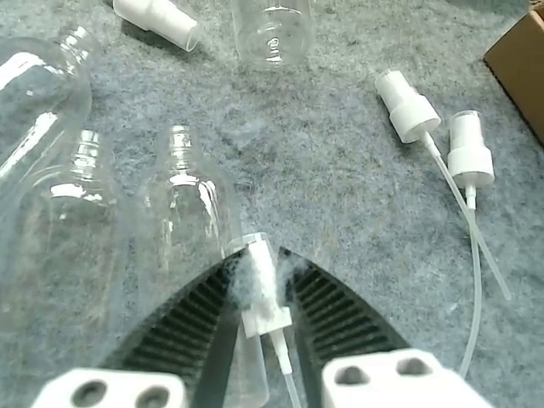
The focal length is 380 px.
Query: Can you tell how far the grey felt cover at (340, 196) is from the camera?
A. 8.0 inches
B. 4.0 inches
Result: A.
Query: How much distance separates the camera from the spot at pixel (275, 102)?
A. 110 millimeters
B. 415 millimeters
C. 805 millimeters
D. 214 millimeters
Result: D.
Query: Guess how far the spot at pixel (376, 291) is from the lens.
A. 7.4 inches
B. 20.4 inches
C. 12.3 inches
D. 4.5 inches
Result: A.
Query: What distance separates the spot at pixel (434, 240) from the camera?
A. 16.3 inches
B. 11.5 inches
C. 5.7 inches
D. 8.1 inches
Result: D.
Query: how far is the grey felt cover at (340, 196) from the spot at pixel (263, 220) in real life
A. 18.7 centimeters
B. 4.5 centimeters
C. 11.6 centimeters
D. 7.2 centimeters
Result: B.
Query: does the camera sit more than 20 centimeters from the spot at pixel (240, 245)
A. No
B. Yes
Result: A.
